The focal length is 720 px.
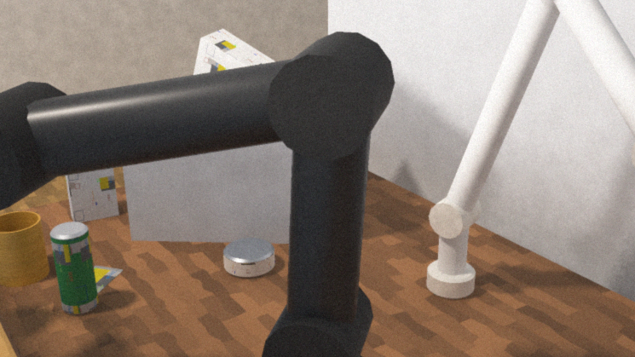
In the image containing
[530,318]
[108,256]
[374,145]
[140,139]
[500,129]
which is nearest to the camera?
[140,139]

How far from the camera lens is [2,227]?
1193mm

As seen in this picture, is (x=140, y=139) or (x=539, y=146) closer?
(x=140, y=139)

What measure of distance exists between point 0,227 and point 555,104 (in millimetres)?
948

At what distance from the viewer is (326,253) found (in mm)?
779

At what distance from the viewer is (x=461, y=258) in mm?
1107

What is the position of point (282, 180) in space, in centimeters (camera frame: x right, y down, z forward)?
(-6.0, 0.3, 124.7)

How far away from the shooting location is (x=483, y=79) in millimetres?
1348

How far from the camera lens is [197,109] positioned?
28.15 inches

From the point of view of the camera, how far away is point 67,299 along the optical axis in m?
1.07

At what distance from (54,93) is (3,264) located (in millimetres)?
481

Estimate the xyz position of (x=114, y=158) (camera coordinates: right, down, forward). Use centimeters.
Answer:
(-20.6, -2.1, 73.6)

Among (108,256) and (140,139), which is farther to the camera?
(108,256)

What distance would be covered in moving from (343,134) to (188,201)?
2.069 ft

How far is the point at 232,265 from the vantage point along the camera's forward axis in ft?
3.87

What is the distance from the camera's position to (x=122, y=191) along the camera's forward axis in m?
1.52

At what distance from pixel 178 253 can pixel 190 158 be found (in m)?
0.17
